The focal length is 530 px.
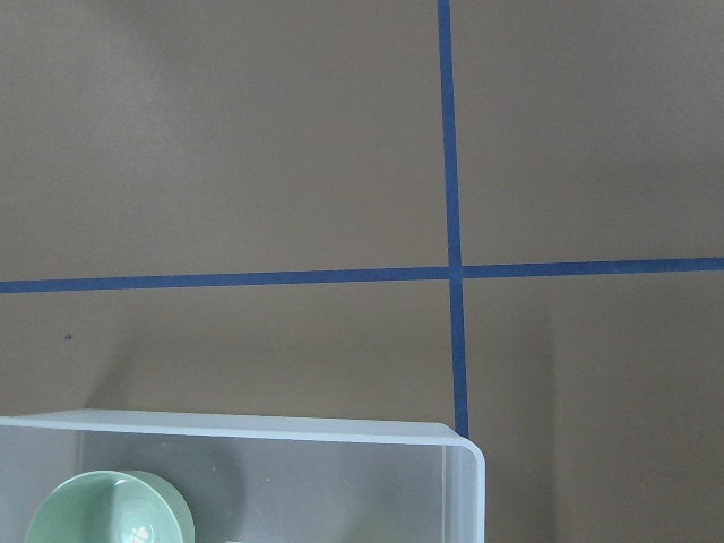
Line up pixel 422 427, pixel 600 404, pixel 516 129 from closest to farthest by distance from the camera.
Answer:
pixel 422 427 < pixel 600 404 < pixel 516 129

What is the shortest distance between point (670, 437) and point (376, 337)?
0.228m

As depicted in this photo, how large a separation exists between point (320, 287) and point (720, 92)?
1.142 ft

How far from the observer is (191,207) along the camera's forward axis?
439mm

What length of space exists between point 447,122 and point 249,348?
24.2cm

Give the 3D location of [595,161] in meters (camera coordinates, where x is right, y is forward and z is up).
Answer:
(0.182, 0.412, 0.089)

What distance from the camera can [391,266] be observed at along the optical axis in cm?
41.8

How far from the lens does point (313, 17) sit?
446mm

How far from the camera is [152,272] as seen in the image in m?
0.436

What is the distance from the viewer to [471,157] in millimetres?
421

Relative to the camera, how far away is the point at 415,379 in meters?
0.407

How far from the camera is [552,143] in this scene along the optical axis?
41.6 cm

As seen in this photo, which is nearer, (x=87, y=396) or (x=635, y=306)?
(x=635, y=306)

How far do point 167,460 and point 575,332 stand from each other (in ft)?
1.093

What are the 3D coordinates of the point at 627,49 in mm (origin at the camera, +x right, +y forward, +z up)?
(211, 418, 180)

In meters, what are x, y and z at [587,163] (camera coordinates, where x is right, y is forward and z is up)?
(0.176, 0.412, 0.087)

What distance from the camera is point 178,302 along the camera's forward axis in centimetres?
43.1

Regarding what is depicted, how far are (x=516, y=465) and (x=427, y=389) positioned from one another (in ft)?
0.281

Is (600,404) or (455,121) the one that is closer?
(600,404)

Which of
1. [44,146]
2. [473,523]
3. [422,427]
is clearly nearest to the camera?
[473,523]

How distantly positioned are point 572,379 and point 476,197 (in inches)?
6.19

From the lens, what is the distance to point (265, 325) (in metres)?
0.423

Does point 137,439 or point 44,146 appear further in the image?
point 44,146
